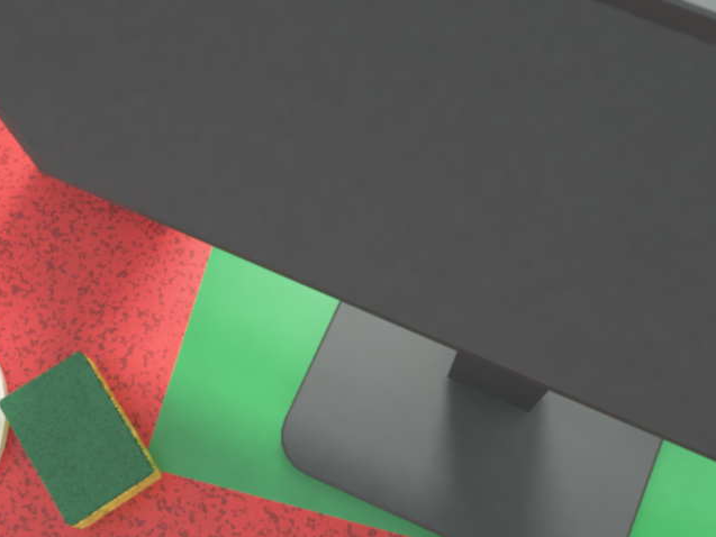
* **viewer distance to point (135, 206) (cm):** 54.7
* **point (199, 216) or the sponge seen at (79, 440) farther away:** sponge seen at (79, 440)
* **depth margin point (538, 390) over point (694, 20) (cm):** 36.6
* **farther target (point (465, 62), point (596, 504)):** point (596, 504)
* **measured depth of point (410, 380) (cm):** 64.6
